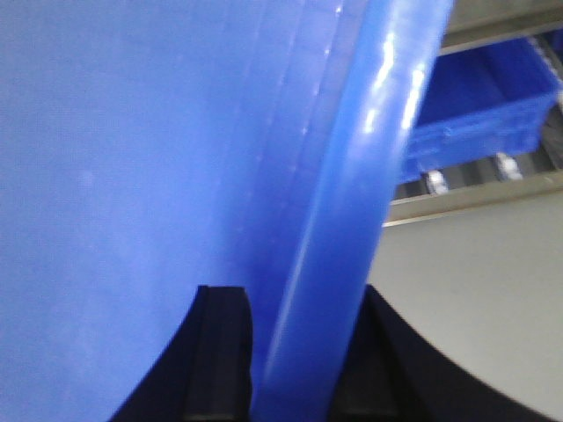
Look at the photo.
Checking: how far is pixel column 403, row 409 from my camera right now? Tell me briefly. Looks like 72mm.
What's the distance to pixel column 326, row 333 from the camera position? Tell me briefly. Maybe 84mm.
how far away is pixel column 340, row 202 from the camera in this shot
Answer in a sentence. It's 86mm away.
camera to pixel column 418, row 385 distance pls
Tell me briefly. 69mm.
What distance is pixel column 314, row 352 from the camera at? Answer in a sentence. The camera is 82mm from pixel column 314, row 352.
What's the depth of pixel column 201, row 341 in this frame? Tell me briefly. 85mm.
